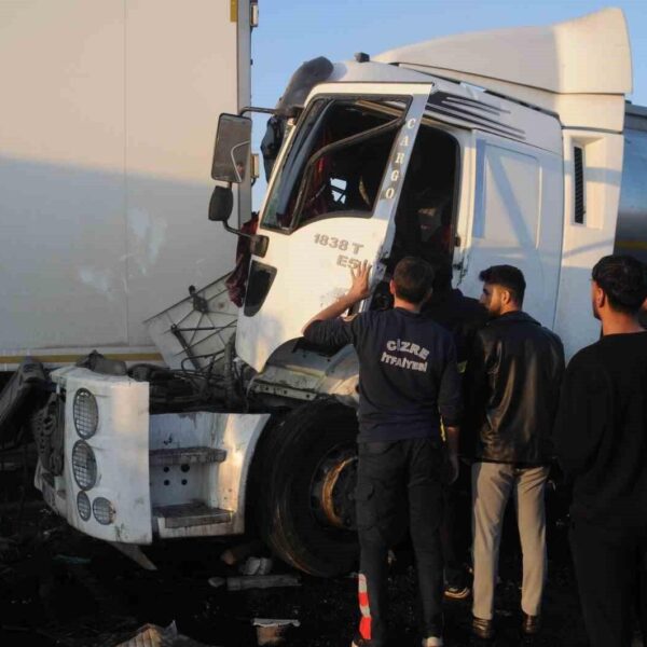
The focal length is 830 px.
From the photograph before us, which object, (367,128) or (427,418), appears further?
(367,128)

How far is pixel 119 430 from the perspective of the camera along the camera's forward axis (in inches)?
158

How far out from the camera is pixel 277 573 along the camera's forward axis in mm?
4781

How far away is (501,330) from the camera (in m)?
3.92

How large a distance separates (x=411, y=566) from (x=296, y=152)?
8.47ft

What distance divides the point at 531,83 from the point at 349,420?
253 centimetres

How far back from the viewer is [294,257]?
4.66 m

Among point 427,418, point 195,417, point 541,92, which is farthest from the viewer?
point 541,92

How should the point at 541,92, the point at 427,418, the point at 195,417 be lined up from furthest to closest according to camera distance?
1. the point at 541,92
2. the point at 195,417
3. the point at 427,418

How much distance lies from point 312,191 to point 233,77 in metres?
1.57

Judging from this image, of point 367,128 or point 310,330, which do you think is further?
point 367,128

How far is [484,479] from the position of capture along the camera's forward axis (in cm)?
400

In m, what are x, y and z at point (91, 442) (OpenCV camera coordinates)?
(-1.15, 0.59, 4.09)

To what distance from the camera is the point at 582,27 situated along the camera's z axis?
545cm

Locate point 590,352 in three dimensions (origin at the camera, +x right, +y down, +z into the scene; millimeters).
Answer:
(881, 94, 2729)

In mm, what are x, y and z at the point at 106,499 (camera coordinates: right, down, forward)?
(-1065, 864, 4051)

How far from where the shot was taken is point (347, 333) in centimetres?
373

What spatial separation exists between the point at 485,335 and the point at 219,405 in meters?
1.75

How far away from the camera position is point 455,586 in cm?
450

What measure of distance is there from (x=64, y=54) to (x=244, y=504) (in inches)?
132

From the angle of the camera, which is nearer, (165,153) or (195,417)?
(195,417)

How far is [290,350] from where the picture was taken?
4.80 m

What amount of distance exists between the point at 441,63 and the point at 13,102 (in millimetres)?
2887
